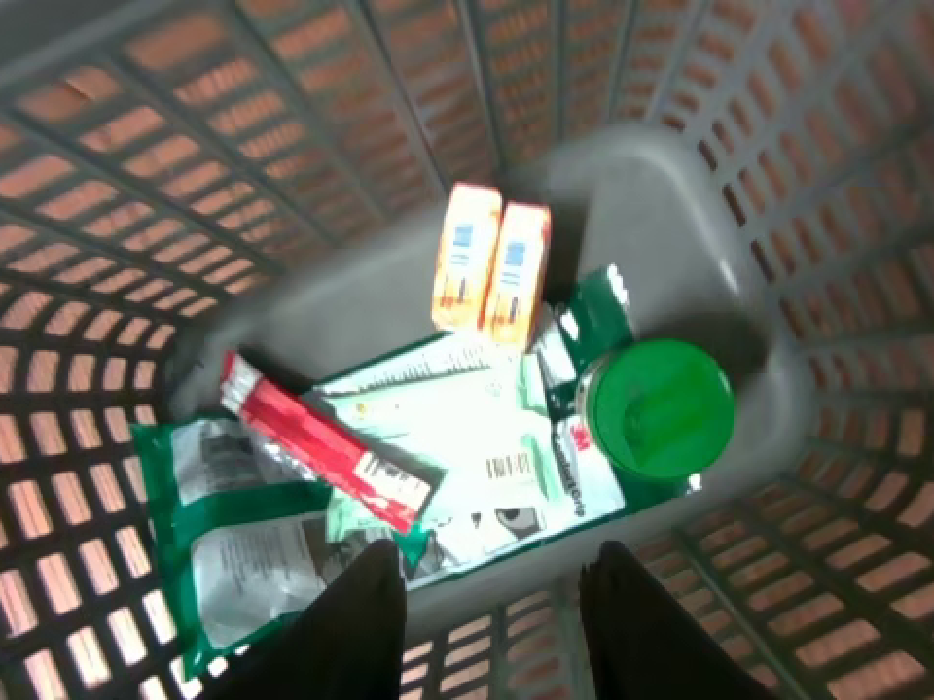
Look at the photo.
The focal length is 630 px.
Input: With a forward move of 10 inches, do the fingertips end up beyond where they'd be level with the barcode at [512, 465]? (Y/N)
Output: Y
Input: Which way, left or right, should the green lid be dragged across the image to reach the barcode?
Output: left
